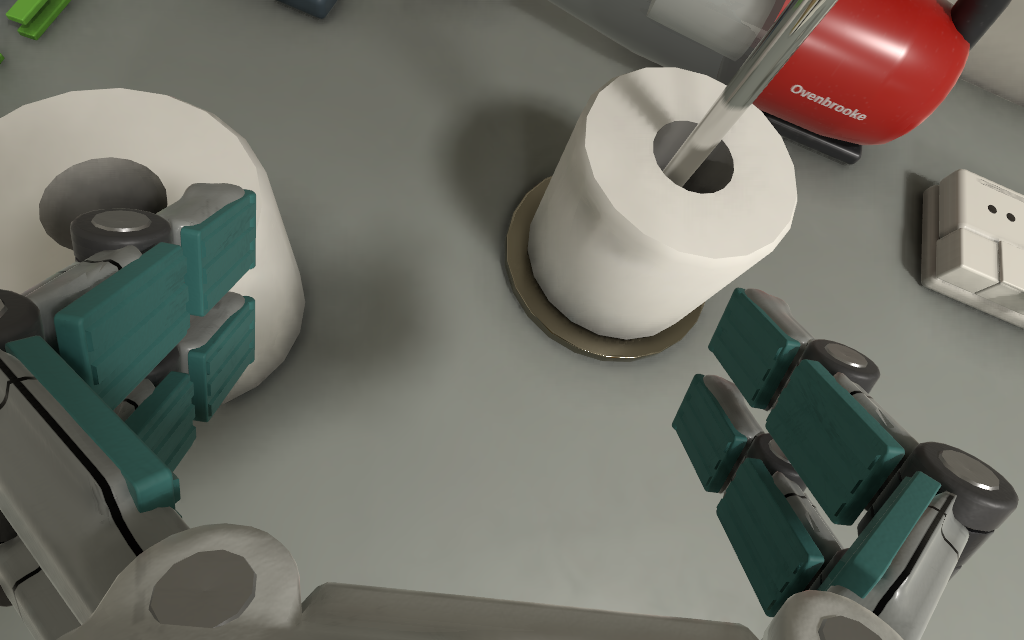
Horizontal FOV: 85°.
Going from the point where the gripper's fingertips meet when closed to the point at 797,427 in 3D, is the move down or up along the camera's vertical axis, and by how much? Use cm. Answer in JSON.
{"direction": "down", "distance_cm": 2.2}

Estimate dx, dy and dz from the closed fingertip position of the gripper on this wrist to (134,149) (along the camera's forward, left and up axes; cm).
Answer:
(5.9, 13.5, 6.4)

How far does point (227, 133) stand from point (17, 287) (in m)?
0.088

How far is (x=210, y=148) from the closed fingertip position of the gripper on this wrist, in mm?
144

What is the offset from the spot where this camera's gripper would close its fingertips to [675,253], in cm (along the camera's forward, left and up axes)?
(8.4, -7.4, 2.8)

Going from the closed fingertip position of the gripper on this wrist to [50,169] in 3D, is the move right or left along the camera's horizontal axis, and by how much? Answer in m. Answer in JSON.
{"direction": "left", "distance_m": 0.159}

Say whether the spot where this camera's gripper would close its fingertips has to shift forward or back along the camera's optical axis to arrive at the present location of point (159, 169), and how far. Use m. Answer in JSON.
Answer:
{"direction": "forward", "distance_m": 0.058}

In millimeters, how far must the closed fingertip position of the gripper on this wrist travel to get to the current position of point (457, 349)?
164

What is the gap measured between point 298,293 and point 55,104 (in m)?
0.116

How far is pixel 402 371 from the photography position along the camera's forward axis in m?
0.300

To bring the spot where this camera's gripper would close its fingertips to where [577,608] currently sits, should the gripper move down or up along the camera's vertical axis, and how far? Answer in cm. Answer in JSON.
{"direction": "down", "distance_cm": 2.9}

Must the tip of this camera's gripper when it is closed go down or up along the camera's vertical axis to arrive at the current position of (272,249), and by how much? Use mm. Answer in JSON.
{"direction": "up", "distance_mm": 28}

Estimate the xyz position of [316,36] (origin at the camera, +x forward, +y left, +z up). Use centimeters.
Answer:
(36.8, 12.9, 18.7)

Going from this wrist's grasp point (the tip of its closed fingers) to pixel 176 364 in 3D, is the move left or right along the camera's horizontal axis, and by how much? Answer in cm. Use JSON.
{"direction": "left", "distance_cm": 6.3}

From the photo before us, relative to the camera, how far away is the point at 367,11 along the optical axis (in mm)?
385

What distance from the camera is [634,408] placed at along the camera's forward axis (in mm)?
319

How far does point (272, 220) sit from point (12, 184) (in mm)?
84

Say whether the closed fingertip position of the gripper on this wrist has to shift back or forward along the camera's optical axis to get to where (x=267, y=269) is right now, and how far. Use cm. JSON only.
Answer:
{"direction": "forward", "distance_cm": 6.9}

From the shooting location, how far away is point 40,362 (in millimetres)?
66

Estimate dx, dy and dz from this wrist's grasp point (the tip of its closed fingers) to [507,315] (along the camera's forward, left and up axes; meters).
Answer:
(0.175, -0.003, 0.003)
